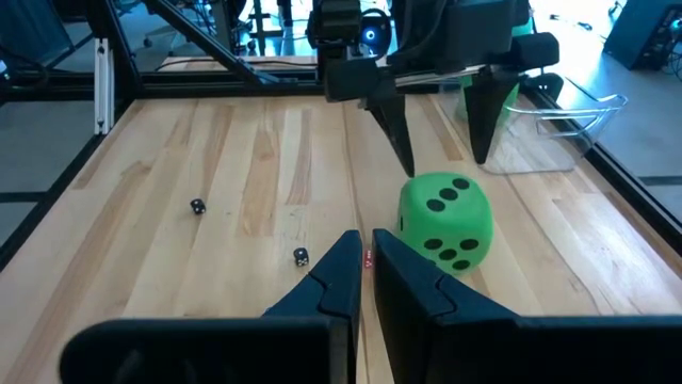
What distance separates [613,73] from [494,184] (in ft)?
10.70

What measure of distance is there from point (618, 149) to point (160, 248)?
2431 millimetres

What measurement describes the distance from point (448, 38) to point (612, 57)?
3.82m

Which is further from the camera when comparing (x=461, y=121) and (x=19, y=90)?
(x=19, y=90)

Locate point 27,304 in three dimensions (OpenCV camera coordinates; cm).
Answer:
(-29.4, 10.7, 32.5)

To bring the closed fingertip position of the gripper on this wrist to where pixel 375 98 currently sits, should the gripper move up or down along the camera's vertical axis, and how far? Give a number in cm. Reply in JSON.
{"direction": "up", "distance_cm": 8.9}

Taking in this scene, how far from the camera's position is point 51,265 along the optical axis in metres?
0.36

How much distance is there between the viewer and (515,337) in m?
0.04

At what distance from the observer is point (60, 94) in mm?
607

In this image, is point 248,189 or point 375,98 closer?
point 375,98

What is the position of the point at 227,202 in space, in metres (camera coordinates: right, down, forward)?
(-0.139, 0.014, 0.433)

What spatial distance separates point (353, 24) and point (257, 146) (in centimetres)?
24.6

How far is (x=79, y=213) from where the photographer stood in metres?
0.41

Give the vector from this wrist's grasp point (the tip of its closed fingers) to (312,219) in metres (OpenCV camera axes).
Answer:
(-0.042, 0.015, 0.304)

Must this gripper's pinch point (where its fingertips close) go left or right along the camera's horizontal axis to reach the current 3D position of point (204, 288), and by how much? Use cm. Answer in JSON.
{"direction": "left", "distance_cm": 14.4}

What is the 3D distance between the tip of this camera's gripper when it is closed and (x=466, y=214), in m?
0.21

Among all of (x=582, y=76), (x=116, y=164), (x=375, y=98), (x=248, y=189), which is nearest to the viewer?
(x=375, y=98)

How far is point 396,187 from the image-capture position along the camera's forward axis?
18.03 inches

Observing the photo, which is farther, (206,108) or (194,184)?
(206,108)

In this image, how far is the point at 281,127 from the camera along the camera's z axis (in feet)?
1.84

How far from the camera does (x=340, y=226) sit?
40.5cm

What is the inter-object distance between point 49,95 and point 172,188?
374 mm

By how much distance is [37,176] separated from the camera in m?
0.46

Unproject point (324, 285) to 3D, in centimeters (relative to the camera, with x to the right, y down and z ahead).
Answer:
(-0.3, 1.9, 7.0)

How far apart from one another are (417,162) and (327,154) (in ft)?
0.42

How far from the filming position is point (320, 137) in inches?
21.32

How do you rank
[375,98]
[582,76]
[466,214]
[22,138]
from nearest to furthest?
[375,98] < [466,214] < [22,138] < [582,76]
